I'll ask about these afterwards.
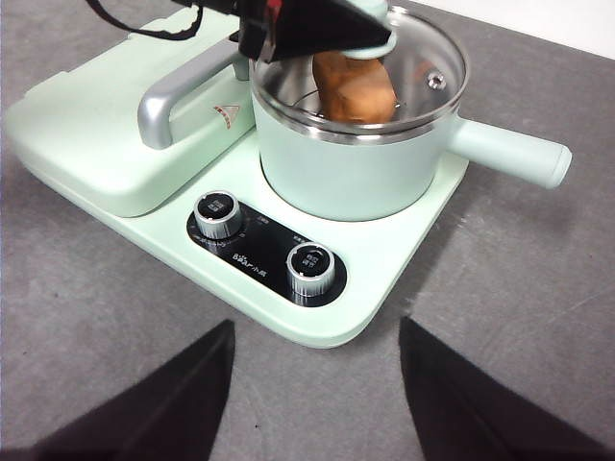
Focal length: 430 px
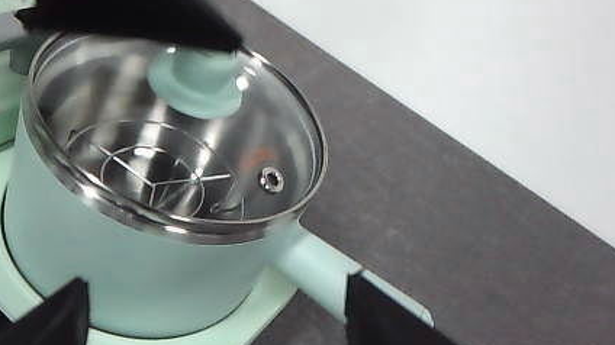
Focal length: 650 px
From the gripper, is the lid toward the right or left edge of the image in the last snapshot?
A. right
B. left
B
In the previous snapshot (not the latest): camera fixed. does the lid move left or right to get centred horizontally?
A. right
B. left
B
